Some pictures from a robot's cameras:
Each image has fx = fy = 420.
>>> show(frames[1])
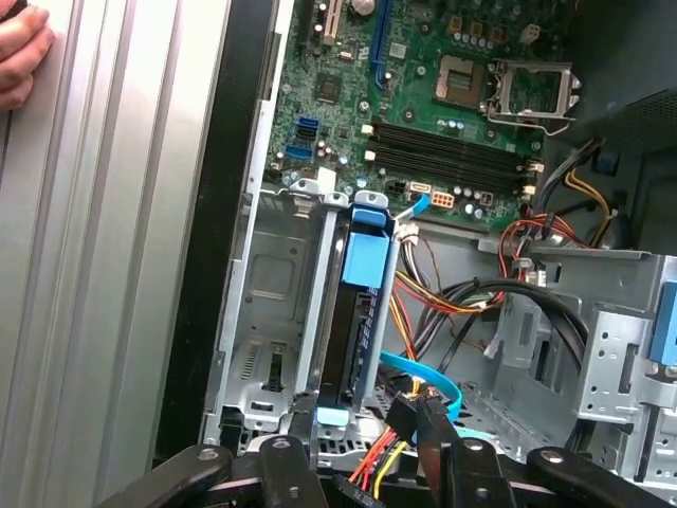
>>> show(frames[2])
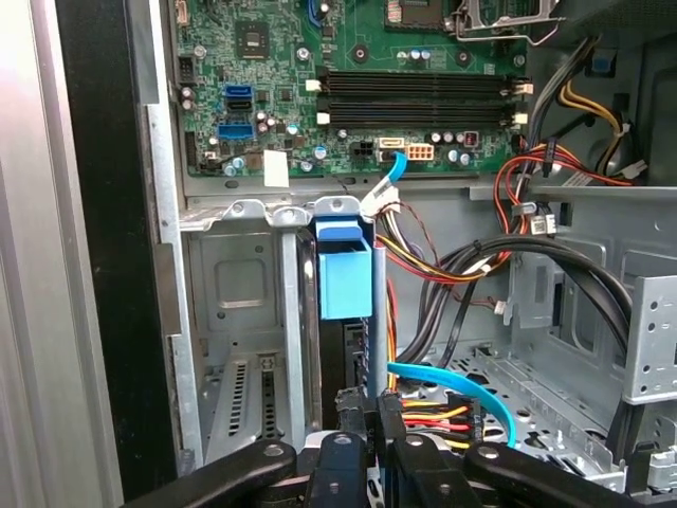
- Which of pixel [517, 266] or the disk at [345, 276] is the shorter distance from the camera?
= disk at [345, 276]
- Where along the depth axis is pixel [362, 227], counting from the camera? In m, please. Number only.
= 0.167
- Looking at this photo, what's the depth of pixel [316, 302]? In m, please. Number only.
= 0.173
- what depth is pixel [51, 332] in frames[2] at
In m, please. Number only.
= 0.305
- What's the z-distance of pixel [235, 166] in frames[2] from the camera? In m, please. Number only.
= 0.287
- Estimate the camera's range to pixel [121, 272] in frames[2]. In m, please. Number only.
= 0.135
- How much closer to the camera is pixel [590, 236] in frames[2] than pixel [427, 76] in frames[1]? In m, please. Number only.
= 0.096
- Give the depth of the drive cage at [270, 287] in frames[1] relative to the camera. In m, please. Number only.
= 0.367
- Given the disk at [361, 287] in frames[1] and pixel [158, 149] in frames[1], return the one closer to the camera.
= disk at [361, 287] in frames[1]
